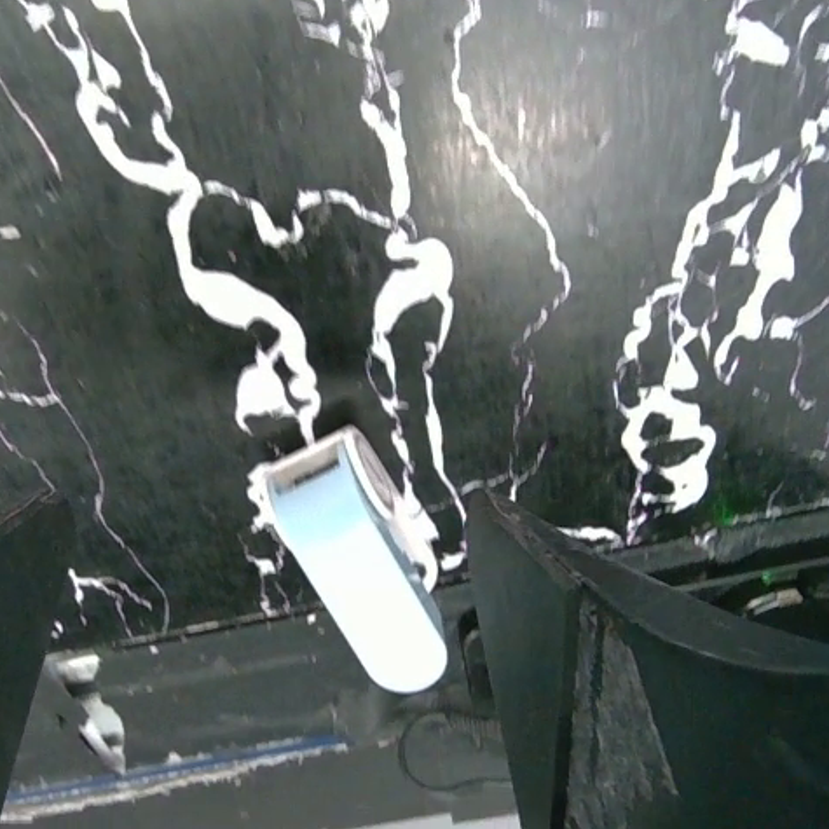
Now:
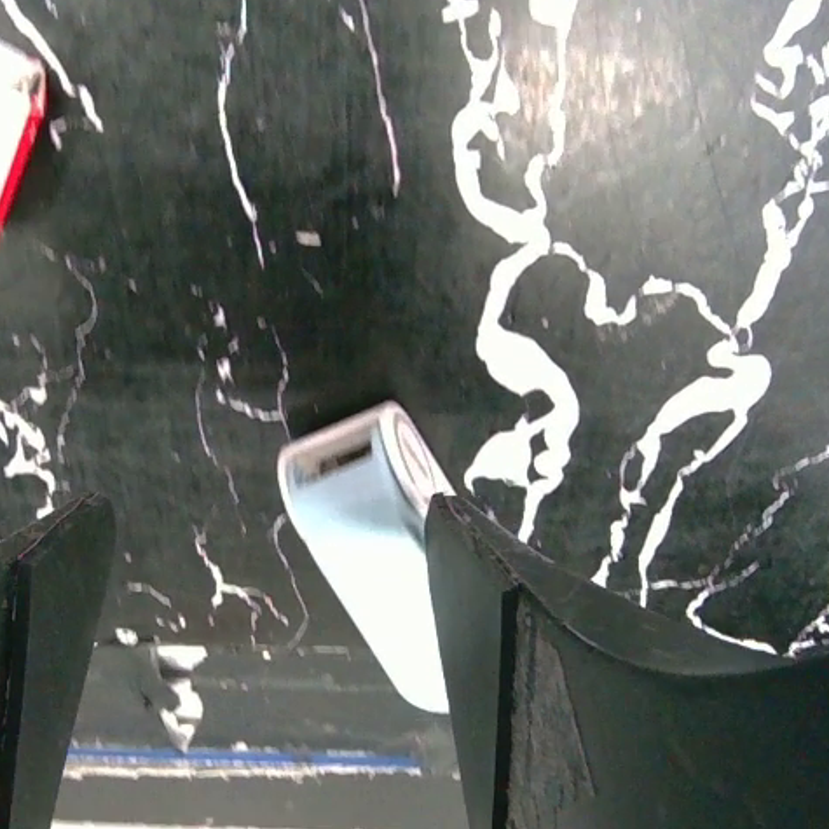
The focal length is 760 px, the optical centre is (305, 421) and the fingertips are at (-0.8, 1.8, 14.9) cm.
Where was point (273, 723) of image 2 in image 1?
[191, 724]
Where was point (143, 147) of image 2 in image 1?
out of view
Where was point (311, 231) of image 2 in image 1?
[8, 225]
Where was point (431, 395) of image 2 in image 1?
[169, 346]
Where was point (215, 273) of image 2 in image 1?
out of view
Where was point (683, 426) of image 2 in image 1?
[400, 322]
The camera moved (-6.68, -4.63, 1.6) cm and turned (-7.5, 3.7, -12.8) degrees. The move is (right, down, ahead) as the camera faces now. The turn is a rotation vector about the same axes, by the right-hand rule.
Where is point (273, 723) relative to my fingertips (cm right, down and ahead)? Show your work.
In image 1: (191, 724)
Lens distortion: small
Corrected for the turn = (191, 724) rotated by (7.5, -3.7, 12.8) degrees = (94, 581)
Disparity in x = 94 − 273 = -179 px
Pixels from centre = 94 − 305 = -211 px
Depth = (focal length × move right − pixels from centre × move ahead) ÷ disparity = (760 × (-6.68) − (-211) × 1.6) ÷ (-179) = (-5076.8 − (-337.6)) ÷ (-179) = -4739.2 ÷ (-179) = 26.5 cm
Right of the camera = (x − centre x) × depth ÷ focal length = (273 − 305) × 26.5 ÷ 760 = -1.1 cm
Down from the camera = (y − centre y) × depth ÷ focal length = (723 − 421) × 26.5 ÷ 760 = 10.5 cm
From the fingertips = (right, down, depth) − fingertips = (-1.1, 10.5, 26.5) − (-0.8, 1.8, 14.9) = (-0.3, 8.7, 11.6) cm
Would the fingertips close on that exact spot? no
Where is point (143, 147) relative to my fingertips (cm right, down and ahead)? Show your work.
In image 1: out of view, so can't triangulate
Estimated depth ≈ 13.8 cm
Right of the camera = (x − centre x) × depth ÷ focal length = (143 − 305) × 13.8 ÷ 760 = -2.9 cm
Down from the camera = (y − centre y) × depth ÷ focal length = (147 − 421) × 13.8 ÷ 760 = -5.0 cm
From the fingertips = (right, down, depth) − fingertips = (-2.9, -5.0, 13.8) − (-0.8, 1.8, 14.9) = (-2.1, -6.8, -1.1) cm
Would the fingertips close on that exact spot? no
